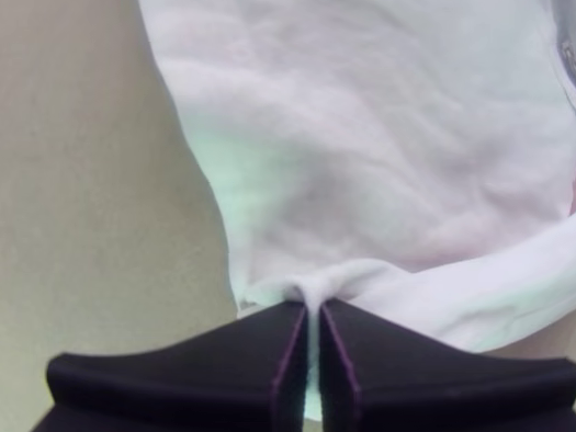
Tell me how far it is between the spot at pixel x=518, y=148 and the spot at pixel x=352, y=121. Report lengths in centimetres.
Around 9 cm.
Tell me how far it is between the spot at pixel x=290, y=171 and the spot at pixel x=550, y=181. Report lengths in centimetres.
Around 13 cm.
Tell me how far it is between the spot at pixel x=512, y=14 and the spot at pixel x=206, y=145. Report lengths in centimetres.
Around 16 cm.
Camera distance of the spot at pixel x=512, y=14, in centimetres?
14 cm.
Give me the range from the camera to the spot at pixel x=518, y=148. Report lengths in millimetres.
Maybe 151 mm.
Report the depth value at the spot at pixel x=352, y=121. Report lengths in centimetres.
Somewhere near 13 cm.
